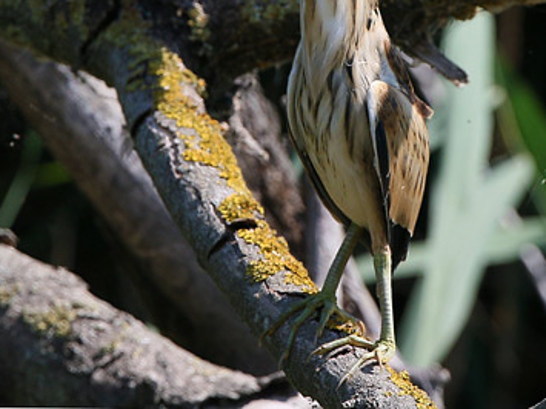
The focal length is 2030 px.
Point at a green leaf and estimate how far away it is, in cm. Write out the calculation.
Position in the image: (462, 199)
Edge pixels: (434, 362), (489, 17)
Size in the image = sqrt((489 - 434)**2 + (362 - 17)**2) = 349 px
Real size ~ 20.4 cm
Depth = focal length * real size / size in the image = 2030 * 20.4 / 349 = 118.7 cm
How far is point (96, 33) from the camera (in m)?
1.035
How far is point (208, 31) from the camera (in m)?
1.030
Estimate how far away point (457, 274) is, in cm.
117.5
